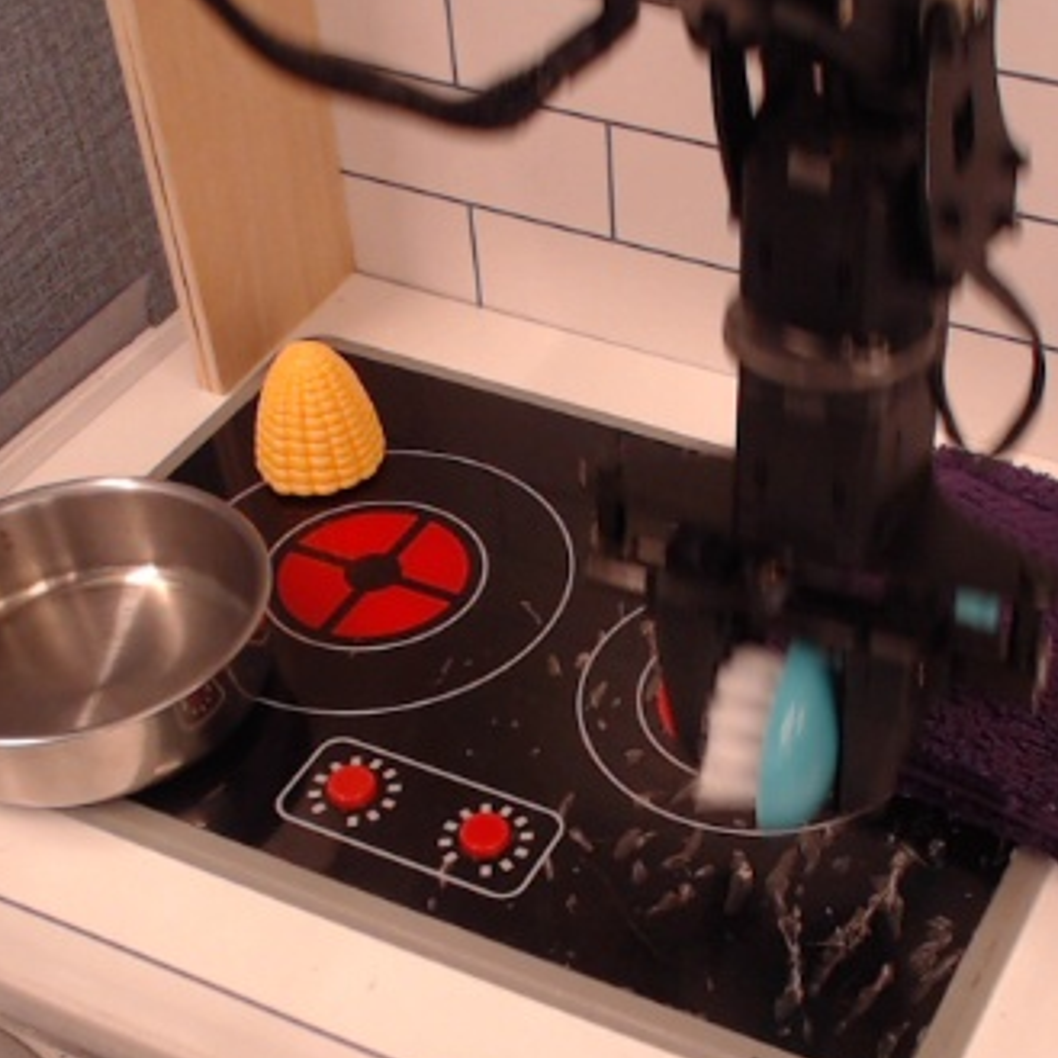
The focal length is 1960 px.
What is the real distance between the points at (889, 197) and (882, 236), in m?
0.007
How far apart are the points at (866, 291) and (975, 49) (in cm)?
4.4
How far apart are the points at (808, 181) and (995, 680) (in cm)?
11.1
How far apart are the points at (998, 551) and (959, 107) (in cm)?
9.4
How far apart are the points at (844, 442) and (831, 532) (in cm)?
2.1
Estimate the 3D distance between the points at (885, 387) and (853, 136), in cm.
4.4
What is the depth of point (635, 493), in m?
0.401
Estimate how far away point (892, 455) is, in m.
0.381
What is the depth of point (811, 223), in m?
0.342
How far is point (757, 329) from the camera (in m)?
0.362
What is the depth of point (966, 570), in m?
0.383
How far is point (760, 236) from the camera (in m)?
0.349
